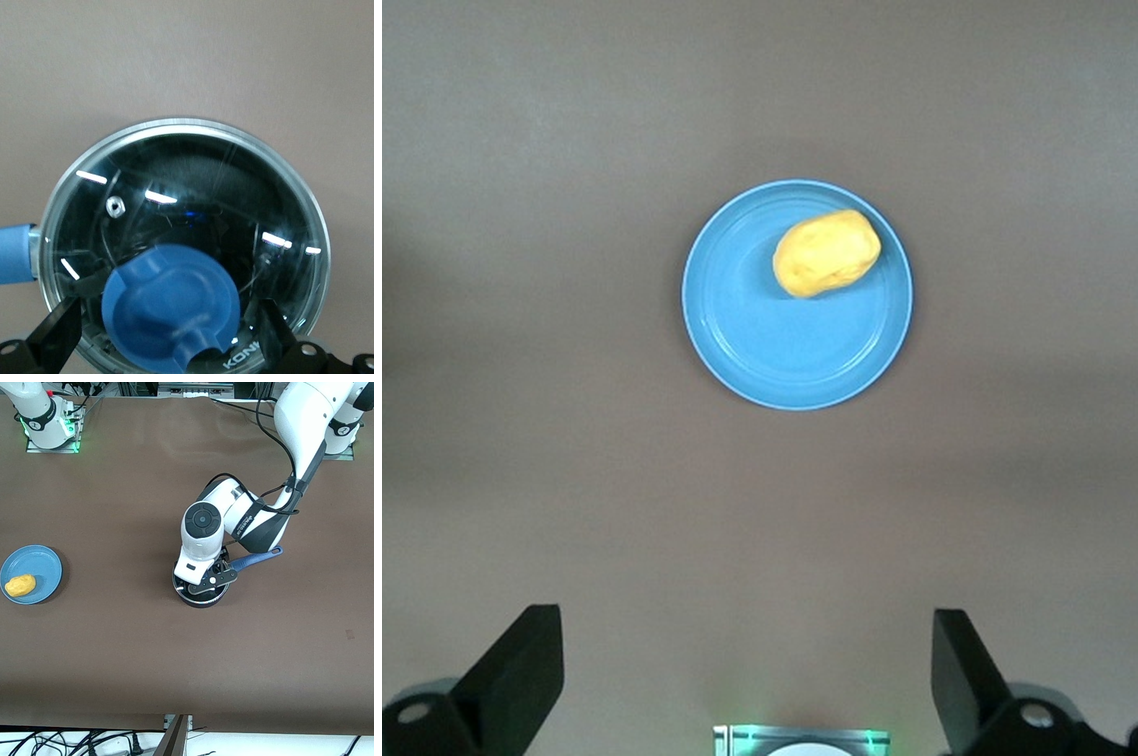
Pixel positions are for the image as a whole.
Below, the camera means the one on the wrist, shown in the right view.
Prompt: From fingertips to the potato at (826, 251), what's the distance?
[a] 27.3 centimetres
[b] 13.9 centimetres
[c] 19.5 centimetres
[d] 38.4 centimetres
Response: d

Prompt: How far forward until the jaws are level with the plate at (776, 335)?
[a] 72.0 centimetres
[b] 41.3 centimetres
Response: b

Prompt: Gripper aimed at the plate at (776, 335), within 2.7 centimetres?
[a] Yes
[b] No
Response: b

